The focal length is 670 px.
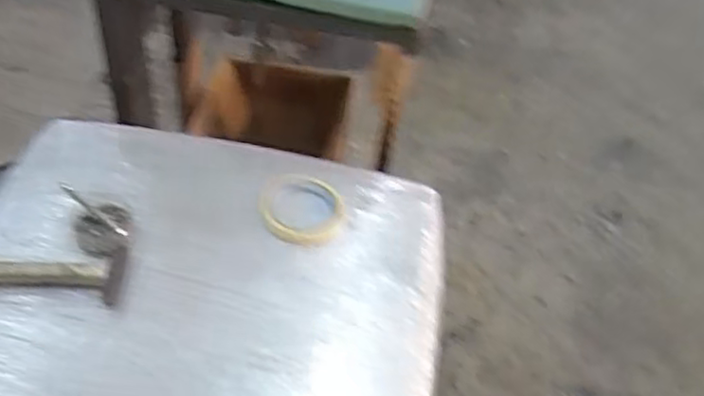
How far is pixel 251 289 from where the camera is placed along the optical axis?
67.7cm

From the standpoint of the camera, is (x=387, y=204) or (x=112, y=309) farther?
(x=387, y=204)

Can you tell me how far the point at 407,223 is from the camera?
31.35 inches

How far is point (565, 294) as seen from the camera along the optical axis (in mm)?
1628

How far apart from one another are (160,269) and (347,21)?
0.371 meters

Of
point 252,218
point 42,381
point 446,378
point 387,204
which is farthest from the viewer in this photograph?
point 446,378

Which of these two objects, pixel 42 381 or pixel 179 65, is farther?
pixel 179 65

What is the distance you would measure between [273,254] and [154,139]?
0.242m

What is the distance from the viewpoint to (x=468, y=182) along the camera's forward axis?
73.16 inches

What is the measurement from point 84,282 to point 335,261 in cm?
26.2

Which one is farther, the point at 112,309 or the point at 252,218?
the point at 252,218

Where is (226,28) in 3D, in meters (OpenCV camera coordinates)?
(-0.370, -0.483, 1.995)

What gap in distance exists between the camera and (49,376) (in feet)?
1.948

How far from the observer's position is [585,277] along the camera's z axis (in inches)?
65.88

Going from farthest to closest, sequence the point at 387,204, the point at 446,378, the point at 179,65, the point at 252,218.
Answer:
the point at 446,378 → the point at 179,65 → the point at 387,204 → the point at 252,218

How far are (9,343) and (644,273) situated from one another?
1510 mm

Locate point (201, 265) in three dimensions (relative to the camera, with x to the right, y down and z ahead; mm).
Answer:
(-159, 72, 688)

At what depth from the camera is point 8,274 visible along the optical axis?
652mm

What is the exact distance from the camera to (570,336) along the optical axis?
5.005 ft

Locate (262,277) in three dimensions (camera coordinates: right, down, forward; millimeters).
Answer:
(-94, 84, 689)

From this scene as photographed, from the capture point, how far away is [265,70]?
1.371 m

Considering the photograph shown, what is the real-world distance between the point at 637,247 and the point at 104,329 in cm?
147.3

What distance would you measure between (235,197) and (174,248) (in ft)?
0.311
